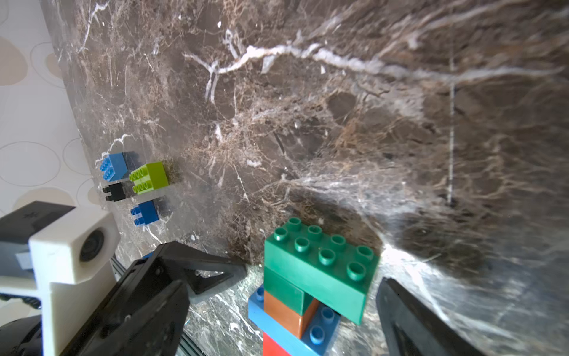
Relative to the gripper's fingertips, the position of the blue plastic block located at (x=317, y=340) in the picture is lower.
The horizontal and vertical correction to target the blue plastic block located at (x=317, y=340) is 2.1 cm to the right and 5.5 cm down.
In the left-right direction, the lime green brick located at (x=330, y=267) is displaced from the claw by 2.5 cm to the right.
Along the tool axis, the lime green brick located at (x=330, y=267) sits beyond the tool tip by 1.4 cm.
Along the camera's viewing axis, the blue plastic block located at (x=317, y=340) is 12.6 cm out.
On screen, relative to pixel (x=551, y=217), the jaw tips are lower.
